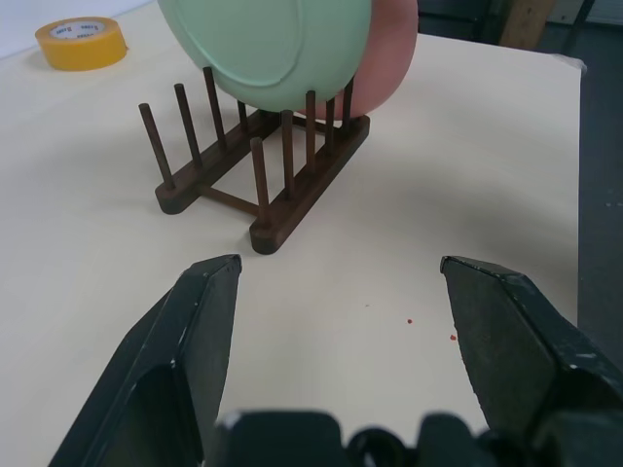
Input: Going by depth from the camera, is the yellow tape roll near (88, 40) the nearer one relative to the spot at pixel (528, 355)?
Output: No.
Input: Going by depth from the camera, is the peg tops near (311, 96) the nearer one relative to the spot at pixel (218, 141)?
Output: Yes.
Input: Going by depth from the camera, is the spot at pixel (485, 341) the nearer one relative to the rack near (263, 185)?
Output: Yes.
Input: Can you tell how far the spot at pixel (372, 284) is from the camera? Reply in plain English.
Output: From the viewpoint of this photo, the spot at pixel (372, 284) is 26.4 cm away.
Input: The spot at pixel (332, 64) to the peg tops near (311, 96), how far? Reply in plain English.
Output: Straight-line distance, the spot at pixel (332, 64) to the peg tops near (311, 96): 2.6 cm.
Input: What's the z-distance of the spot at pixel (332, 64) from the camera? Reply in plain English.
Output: The spot at pixel (332, 64) is at a depth of 26.0 cm.
